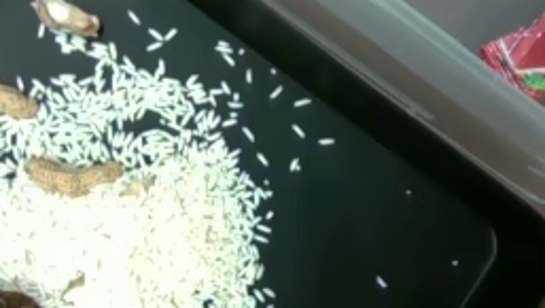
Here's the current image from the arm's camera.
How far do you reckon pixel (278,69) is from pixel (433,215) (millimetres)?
It's about 95 mm.

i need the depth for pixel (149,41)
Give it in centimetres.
It's 29.2 cm away.

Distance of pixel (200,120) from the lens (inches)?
Depth: 11.6 in.

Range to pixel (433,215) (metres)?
Estimated at 0.308 m.

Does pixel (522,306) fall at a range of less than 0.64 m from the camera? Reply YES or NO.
YES.

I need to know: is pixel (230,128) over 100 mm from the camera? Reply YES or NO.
YES.

